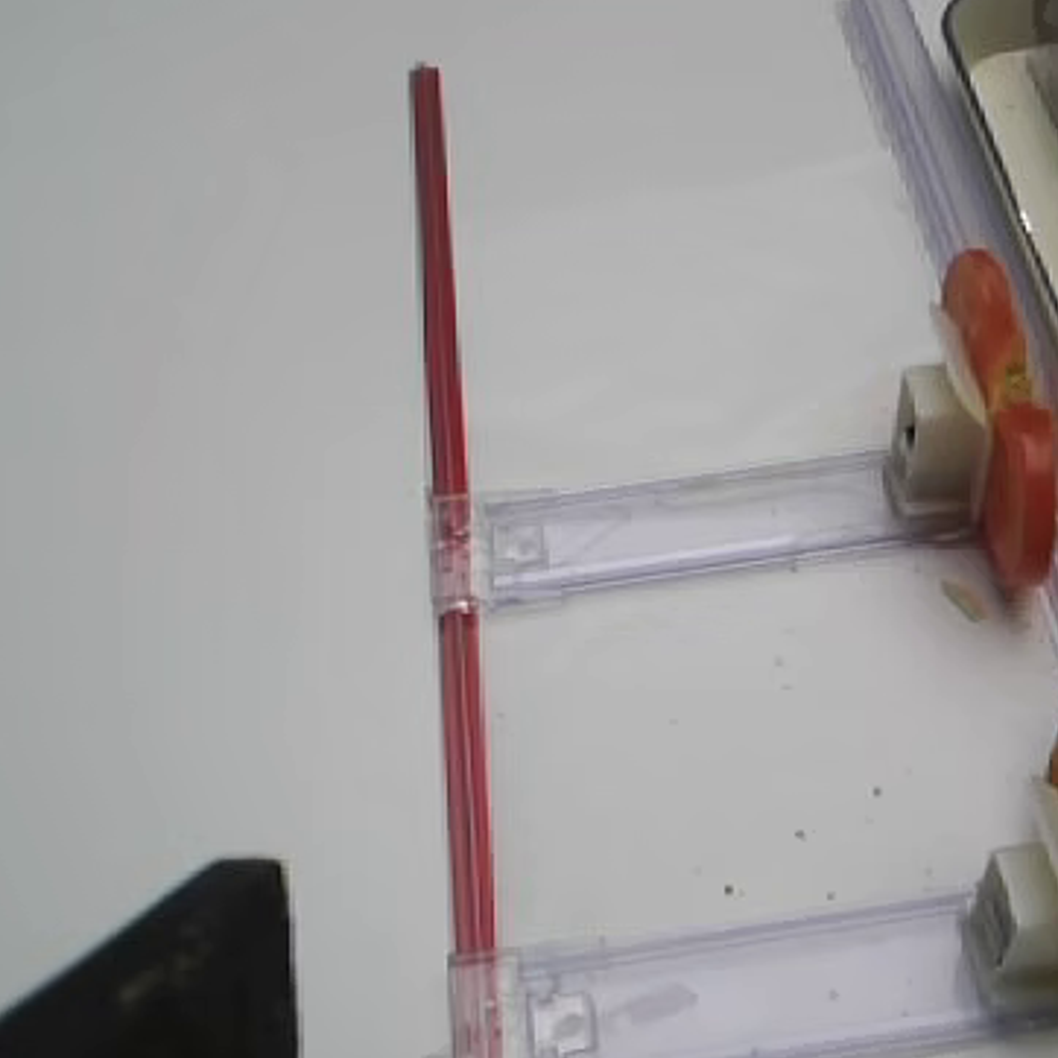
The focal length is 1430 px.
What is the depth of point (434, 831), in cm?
36.1
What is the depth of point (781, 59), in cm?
52.8
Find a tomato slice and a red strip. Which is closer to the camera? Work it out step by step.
Tomato slice: pixel (1024, 483), depth ~ 34.7 cm
Red strip: pixel (460, 647), depth ~ 39.2 cm
Comparison: 34.7 < 39.2
Closer to the camera: tomato slice
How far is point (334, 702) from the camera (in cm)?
38.3
